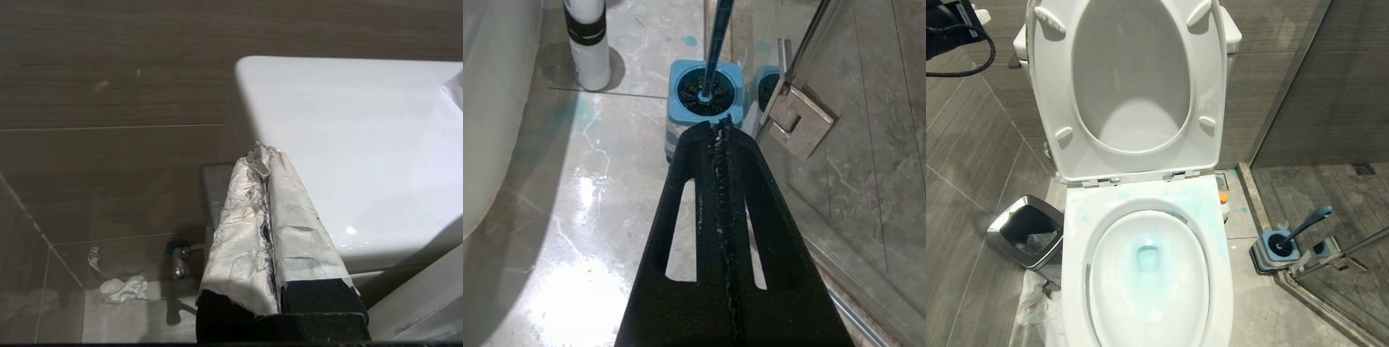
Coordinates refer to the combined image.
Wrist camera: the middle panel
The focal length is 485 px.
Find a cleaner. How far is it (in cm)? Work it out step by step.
Pixel: (584, 16)
Endpoints: (565, 16), (605, 12)
Size in pixels = √((605 - 565)² + (16 - 12)²) = 40 px
Real size ≈ 5.8 cm
Distance = focal length · real size / size in pixels = 485 · 5.8 / 40 = 70.3 cm
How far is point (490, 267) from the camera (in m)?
0.71
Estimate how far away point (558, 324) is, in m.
0.69
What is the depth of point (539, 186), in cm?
76.7
